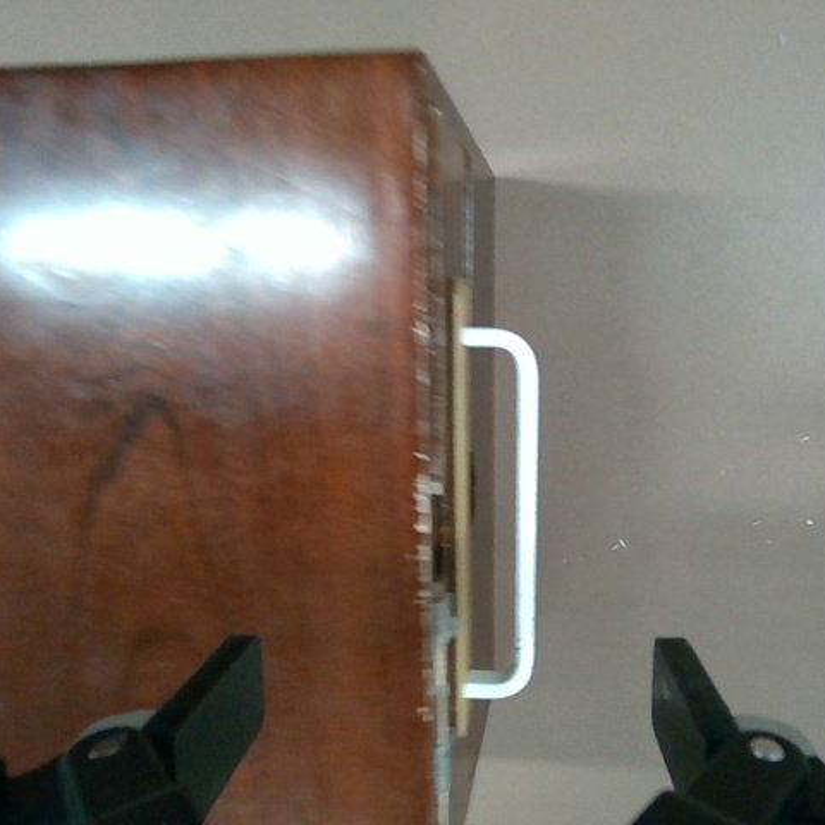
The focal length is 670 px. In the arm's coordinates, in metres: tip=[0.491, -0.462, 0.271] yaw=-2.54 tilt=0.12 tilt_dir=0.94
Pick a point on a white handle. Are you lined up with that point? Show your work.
White handle: at (483, 683)
Where the gripper would land: (531, 457)
Error right in the image ≈ -0.014 m
Error up in the image ≈ -0.080 m
Image right, in the arm's axes = (cos(yaw), sin(yaw)) = (cos(-2.54), sin(-2.54)) = (-0.824, -0.566)
Image up, in the arm's axes = (-sin(yaw), cos(yaw)) = (0.566, -0.824)
Move = error right × image right + error up × image up = -0.014 × (-0.824, -0.566) + (-0.080) × (0.566, -0.824) = (-0.034, 0.074) m
Goal = tip + move = (0.491, -0.462) + (-0.034, 0.074) = (0.457, -0.388) m
Distance to move = √((-0.034)² + 0.074²) = 0.081 m
Lined up (within 0.02 m)? 0.081 ≥ 0.02, so no
